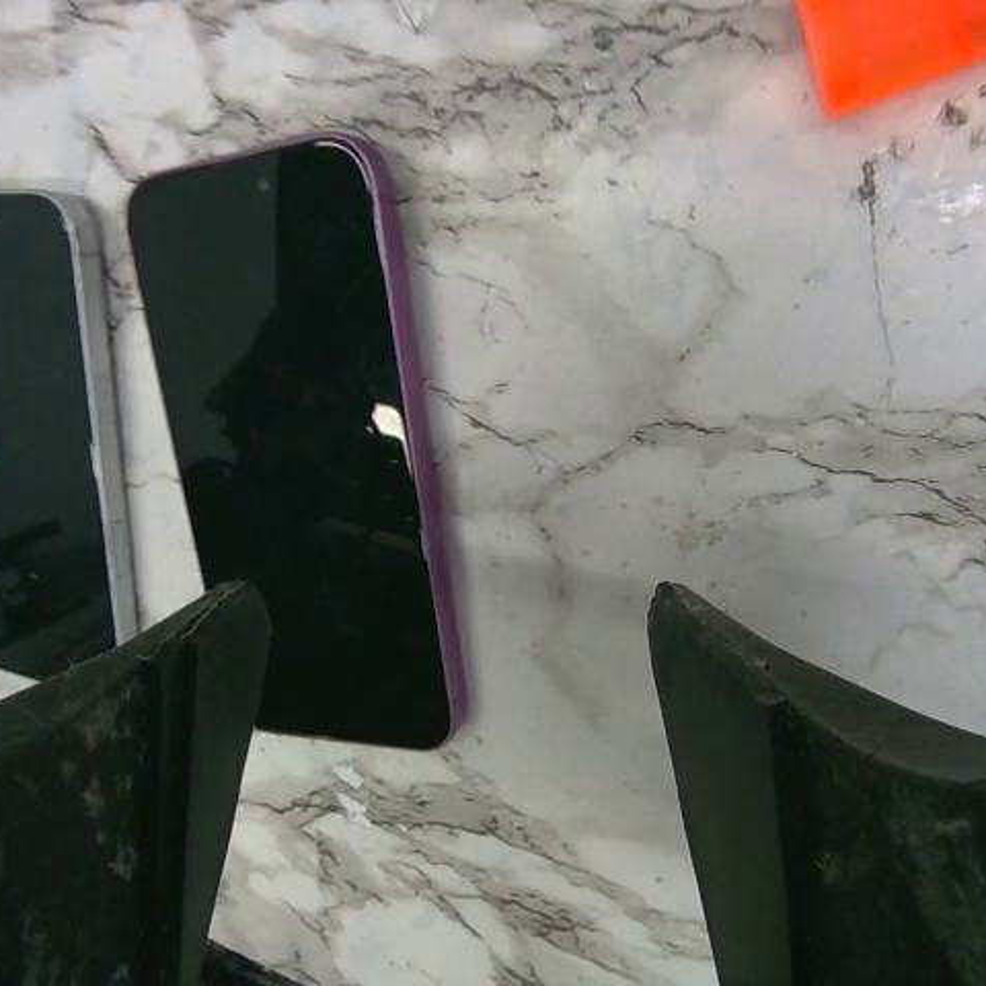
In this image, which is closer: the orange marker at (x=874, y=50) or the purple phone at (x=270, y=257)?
Pretty sure it's the orange marker.
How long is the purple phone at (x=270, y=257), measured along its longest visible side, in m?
Looks like 0.145 metres.
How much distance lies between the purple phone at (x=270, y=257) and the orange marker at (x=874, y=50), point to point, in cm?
I get 12.6 centimetres.
